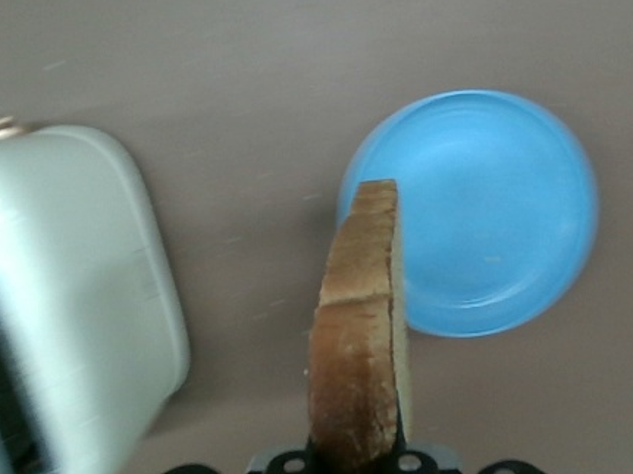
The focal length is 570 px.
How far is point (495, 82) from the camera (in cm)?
45.5
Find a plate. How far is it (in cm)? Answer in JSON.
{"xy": [498, 197], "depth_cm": 46.5}
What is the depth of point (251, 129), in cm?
44.5
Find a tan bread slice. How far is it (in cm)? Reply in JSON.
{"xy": [360, 388], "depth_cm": 11.9}
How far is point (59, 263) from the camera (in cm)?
30.9
